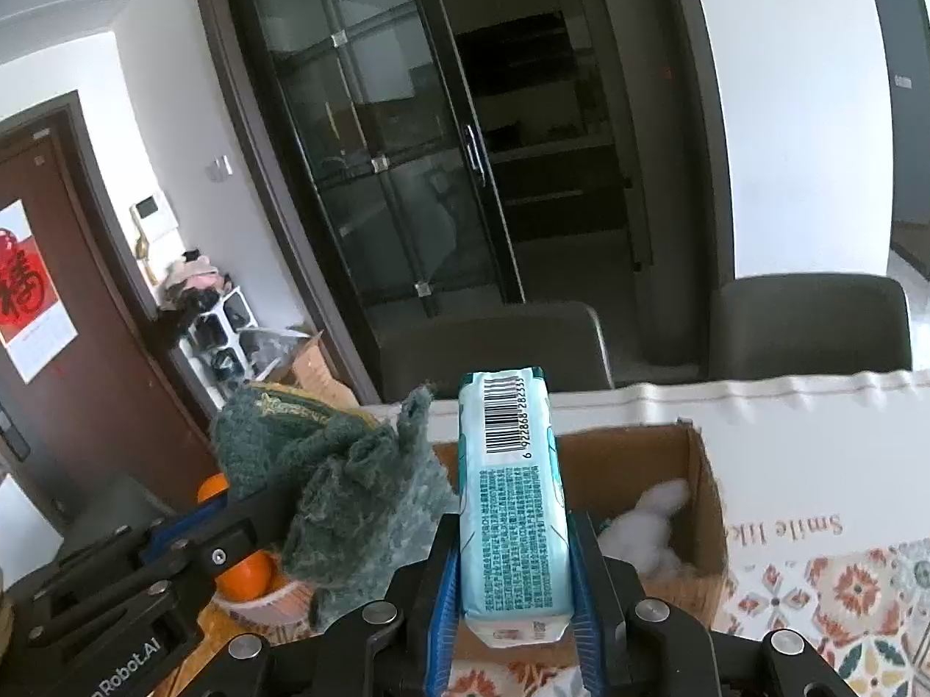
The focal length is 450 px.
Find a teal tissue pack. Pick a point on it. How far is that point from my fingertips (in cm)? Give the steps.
Where the fingertips would meet: pixel (515, 533), depth: about 12.9 cm
Teal tissue pack: pixel (514, 553), depth: about 10.1 cm
Ahead = object depth - fingertip depth = 10.1 - 12.9 = -2.8 cm
Right of the fingertips: about 0.0 cm
Down from the fingertips: about -0.3 cm
Total distance = sqrt(ahead^2 + right^2 + down^2) = sqrt((-2.8)^2 + 0.0^2 + (-0.3)^2) = 2.8 cm
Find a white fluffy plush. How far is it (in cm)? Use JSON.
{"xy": [634, 537], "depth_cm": 36.4}
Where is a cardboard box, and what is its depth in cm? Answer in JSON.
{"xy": [609, 465], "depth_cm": 38.3}
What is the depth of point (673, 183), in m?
1.341
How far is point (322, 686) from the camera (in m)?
0.057
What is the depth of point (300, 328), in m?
1.722
